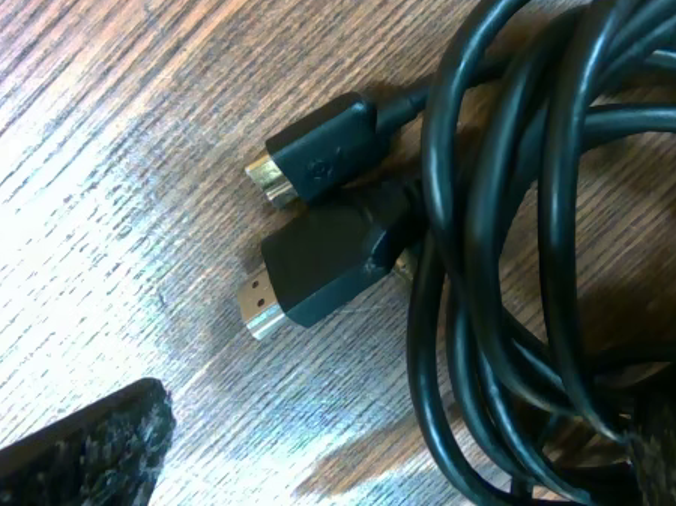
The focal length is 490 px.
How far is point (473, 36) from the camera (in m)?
0.088
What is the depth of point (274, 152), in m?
0.092
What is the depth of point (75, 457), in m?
0.069
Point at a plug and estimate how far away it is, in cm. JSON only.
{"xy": [331, 253], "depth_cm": 9.6}
